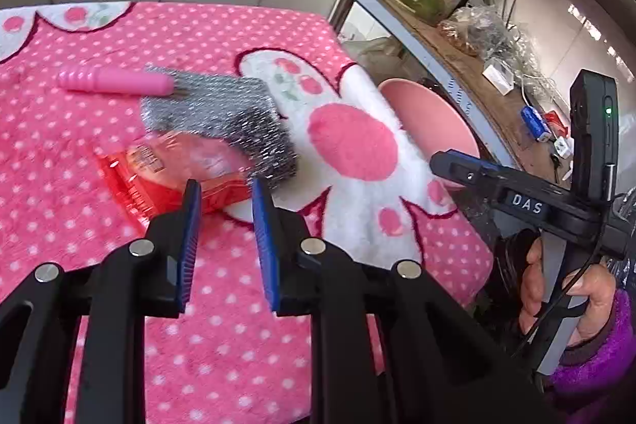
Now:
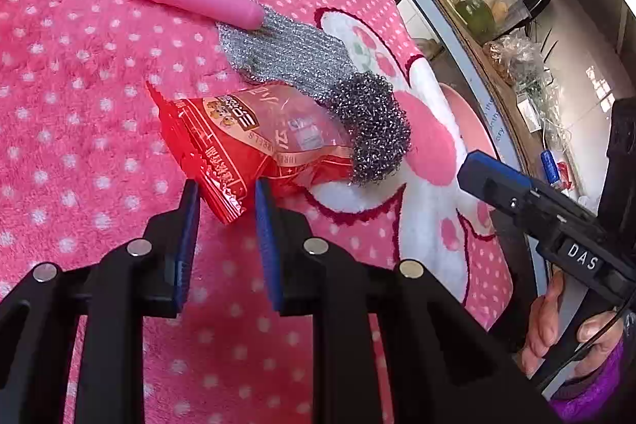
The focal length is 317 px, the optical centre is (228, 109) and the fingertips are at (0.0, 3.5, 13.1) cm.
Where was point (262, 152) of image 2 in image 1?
[169, 185]
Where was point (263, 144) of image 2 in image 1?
[170, 179]
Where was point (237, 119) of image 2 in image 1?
[148, 165]
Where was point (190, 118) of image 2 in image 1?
[117, 170]
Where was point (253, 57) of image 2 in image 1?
[167, 117]
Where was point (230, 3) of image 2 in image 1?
[145, 80]
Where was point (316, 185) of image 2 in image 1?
[230, 204]
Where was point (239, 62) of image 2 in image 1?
[154, 125]
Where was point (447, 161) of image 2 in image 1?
[385, 155]
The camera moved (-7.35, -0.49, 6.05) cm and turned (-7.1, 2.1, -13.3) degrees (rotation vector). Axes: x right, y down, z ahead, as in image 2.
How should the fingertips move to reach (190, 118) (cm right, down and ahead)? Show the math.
In image 1: (117, 170)
Lens distortion: too large to triangulate
Estimated depth ~ 12.8 cm
Right of the camera = (x - centre x) * depth / focal length = (190 - 228) * 12.8 / 317 = -1.5 cm
Down from the camera = (y - centre y) * depth / focal length = (118 - 109) * 12.8 / 317 = 0.4 cm
From the fingertips = (right, down, depth) - fingertips = (-1.5, 0.4, 12.8) - (0.0, 3.5, 13.1) = (-1.5, -3.1, -0.3) cm
Is that point where the fingertips would close? no
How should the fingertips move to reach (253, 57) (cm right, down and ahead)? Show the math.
In image 1: (167, 117)
Lens distortion: small
Without the rotation = (167, 117) rotated by (7.1, -2.1, 13.3) degrees = (159, 62)
Disparity in x = 159 - 253 = -94 px
Pixels from centre = 159 - 228 = -69 px
Depth = (focal length * move right - pixels from centre * move ahead) / disparity = (317 * (-7.35) - (-69) * 6.05) / (-94) = (-2329.95 - (-417.45)) / (-94) = -1912.5 / (-94) = 20.3 cm
Right of the camera = (x - centre x) * depth / focal length = (253 - 228) * 20.3 / 317 = 1.6 cm
Down from the camera = (y - centre y) * depth / focal length = (57 - 109) * 20.3 / 317 = -3.3 cm
From the fingertips = (right, down, depth) - fingertips = (1.6, -3.3, 20.3) - (0.0, 3.5, 13.1) = (1.6, -6.8, 7.2) cm
Is that point where the fingertips would close? no
